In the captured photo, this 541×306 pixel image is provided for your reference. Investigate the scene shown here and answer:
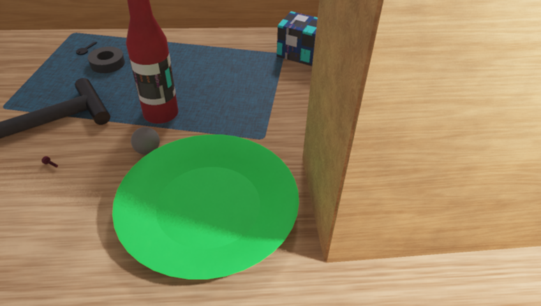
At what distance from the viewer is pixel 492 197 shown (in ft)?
1.570

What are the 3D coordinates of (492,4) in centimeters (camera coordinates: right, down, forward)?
(16.0, -10.7, 31.1)

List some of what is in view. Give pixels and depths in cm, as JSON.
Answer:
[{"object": "key", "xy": [85, 50], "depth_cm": 87.2}, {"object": "plate", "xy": [205, 206], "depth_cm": 59.5}, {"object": "hammer", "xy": [60, 111], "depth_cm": 70.8}]

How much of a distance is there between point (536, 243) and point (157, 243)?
0.490 metres

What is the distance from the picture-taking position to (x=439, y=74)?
1.150 feet

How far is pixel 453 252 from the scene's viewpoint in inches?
21.90

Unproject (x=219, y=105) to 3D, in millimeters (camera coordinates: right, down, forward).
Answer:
(-91, -84, 760)

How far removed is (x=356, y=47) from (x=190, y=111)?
17.36 inches

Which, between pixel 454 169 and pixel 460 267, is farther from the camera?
pixel 460 267

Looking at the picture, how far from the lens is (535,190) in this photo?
47.7cm

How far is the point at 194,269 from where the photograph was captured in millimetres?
511

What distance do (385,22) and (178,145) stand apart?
0.420m

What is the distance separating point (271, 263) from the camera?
0.540 m

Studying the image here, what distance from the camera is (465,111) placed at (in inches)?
15.06

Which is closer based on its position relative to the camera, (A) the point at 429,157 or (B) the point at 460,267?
(A) the point at 429,157

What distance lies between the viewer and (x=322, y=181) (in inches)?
20.75

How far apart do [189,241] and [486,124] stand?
1.213ft

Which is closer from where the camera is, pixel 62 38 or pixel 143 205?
pixel 143 205
